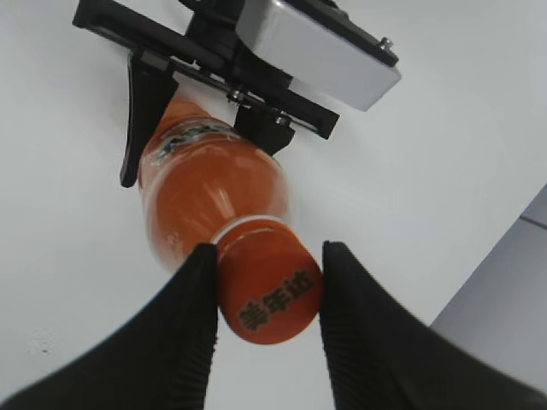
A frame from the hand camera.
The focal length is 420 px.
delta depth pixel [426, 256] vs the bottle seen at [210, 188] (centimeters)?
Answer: 29.7
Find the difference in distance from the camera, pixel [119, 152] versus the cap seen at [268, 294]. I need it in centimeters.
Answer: 20.4
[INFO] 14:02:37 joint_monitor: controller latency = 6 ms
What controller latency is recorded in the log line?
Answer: The recorded controller latency is 6 ms.
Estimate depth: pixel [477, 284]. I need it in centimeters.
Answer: 54.3
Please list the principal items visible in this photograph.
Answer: Orange bottle with cap, black-and-grey mechanism, gripper fingers
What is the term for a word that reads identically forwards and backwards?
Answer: A palindrome
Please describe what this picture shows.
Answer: An orange bottle with dark characters on its cap is seen against a pale surface, with a black and grey mechanism above it and dark gripper fingers at the lower edge.
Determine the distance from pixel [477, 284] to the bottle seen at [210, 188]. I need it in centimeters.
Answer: 50.3
